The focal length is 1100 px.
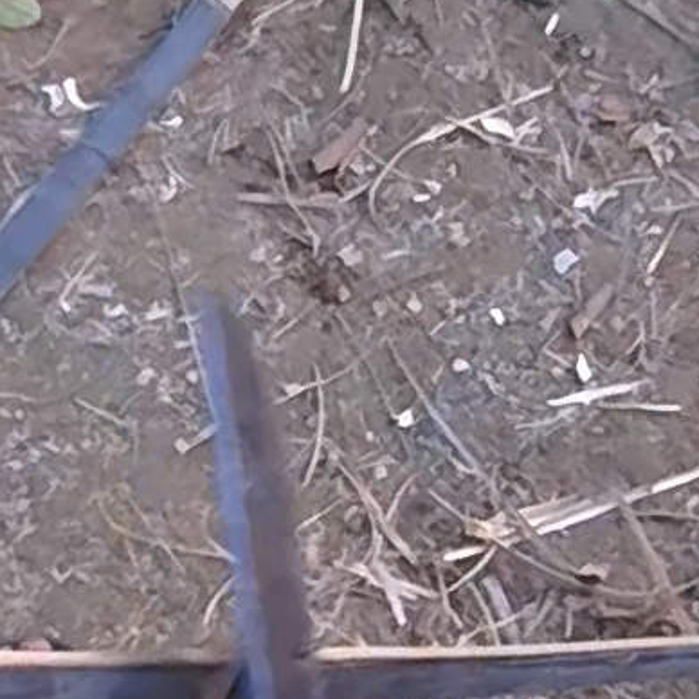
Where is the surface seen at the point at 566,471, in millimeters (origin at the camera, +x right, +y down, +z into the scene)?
(146, 82, 737)

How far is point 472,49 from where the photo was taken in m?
0.894

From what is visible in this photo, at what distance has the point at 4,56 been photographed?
2.839 feet

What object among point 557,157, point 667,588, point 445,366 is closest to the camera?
point 667,588

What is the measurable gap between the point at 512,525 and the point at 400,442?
9.2 cm

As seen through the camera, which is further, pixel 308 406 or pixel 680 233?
pixel 680 233

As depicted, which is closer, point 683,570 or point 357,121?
point 683,570

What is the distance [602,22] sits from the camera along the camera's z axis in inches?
35.77

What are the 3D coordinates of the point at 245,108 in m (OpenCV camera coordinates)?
(-0.081, -0.187, 0.861)

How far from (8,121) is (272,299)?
0.836ft

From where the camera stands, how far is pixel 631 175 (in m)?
0.845

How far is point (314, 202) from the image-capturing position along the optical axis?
2.678 ft

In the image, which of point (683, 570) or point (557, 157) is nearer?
point (683, 570)

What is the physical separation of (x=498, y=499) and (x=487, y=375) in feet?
0.299

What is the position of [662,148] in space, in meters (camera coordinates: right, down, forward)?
(0.242, -0.155, 0.856)

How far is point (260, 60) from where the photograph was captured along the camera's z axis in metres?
0.885

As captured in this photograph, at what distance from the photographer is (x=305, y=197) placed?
818 mm

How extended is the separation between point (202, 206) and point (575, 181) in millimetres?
282

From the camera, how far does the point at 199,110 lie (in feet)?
2.818

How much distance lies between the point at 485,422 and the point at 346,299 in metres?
0.132

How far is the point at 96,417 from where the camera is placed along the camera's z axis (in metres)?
0.726

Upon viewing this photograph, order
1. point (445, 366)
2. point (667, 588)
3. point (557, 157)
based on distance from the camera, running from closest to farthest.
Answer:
point (667, 588) → point (445, 366) → point (557, 157)

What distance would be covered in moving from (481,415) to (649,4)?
407 mm
